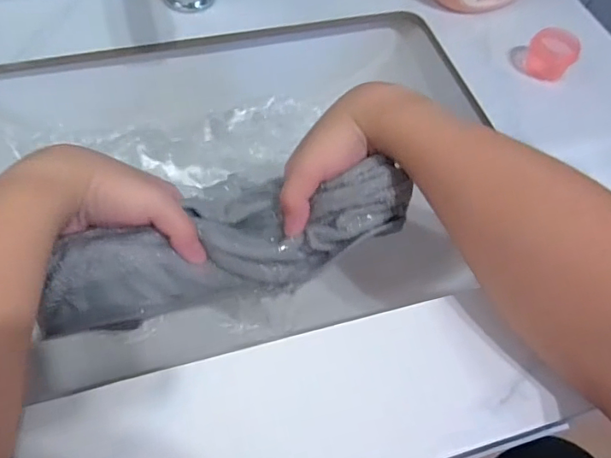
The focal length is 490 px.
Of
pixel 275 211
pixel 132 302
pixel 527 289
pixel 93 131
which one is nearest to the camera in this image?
pixel 527 289

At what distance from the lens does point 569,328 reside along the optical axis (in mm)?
269

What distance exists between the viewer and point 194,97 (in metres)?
0.54

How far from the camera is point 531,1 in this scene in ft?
1.67

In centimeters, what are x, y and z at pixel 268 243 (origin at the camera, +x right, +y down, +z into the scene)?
(-2.9, 1.2, 38.5)

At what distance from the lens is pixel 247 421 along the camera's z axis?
0.29 metres

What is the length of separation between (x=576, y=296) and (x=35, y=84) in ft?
1.60

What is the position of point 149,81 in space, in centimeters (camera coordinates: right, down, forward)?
(-16.4, -15.5, 51.9)

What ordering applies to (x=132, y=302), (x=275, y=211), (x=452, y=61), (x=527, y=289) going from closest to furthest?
(x=527, y=289)
(x=132, y=302)
(x=275, y=211)
(x=452, y=61)

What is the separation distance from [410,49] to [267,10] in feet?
0.51

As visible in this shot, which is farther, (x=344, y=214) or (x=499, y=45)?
(x=499, y=45)

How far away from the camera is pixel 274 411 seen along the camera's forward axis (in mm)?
295

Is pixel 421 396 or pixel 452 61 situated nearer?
pixel 421 396

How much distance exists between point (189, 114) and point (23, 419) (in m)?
0.35

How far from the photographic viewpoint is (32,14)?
1.557ft

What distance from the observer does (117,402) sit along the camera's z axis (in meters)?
0.29

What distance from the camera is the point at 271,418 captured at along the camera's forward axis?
0.29m

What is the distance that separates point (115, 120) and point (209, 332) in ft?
0.85

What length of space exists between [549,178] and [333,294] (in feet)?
0.71

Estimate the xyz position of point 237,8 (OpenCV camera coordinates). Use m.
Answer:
(-0.069, -0.225, 0.505)

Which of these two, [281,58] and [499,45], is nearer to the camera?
[499,45]

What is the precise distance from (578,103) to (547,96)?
0.03 meters

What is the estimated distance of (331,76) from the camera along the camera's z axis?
54.8 centimetres
